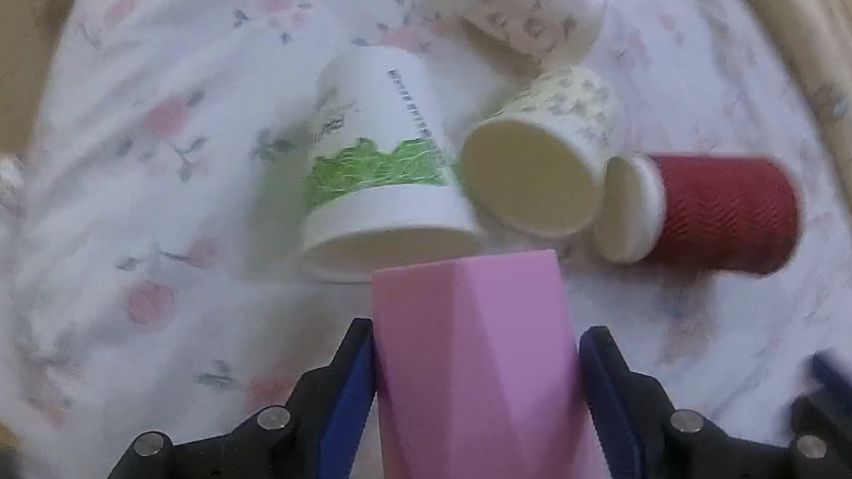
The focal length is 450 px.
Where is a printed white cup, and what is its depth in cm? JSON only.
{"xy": [386, 202], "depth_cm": 13.8}
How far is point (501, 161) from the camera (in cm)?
20.7
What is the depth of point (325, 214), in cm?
14.0
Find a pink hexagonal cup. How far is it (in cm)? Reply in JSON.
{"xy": [494, 477], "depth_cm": 9.1}
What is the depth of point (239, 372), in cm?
15.5
